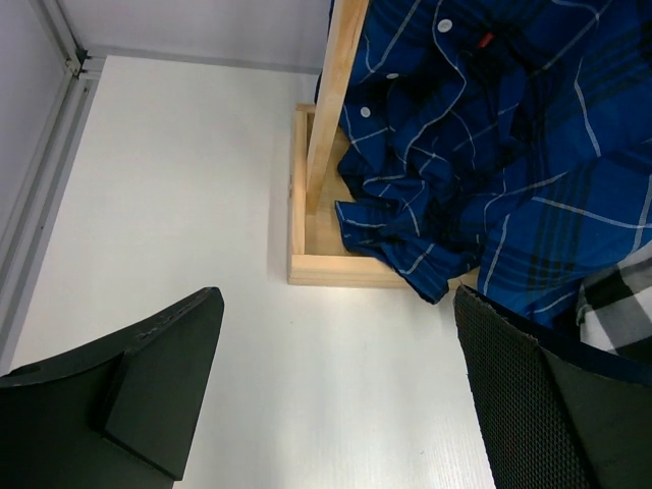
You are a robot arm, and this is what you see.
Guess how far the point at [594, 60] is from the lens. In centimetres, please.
25.4
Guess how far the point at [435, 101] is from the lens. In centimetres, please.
40.7
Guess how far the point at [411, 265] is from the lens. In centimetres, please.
41.3
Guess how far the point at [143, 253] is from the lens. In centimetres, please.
44.6
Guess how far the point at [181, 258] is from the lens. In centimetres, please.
45.1
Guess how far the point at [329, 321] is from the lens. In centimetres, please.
44.4
